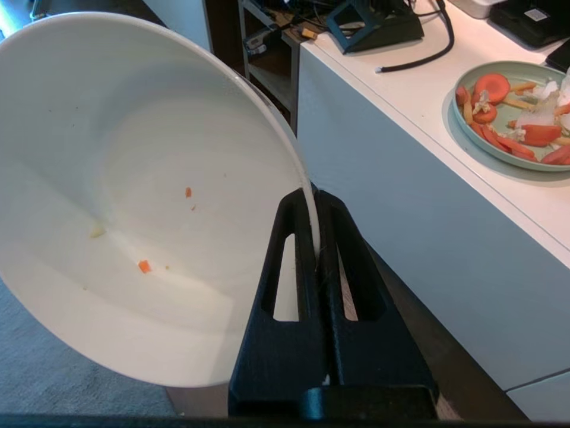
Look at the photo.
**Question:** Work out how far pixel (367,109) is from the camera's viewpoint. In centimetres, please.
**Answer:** Roughly 55.5 cm.

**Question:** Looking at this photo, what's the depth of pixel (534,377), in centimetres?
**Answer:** 52.9 cm, roughly.

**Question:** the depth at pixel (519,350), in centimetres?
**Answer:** I'd estimate 53.0 cm.

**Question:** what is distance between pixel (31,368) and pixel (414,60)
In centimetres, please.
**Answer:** They're about 88.2 cm apart.

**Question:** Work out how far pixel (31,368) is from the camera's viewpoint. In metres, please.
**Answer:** The depth is 0.725 m.

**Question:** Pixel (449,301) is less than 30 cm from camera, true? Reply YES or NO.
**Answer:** NO

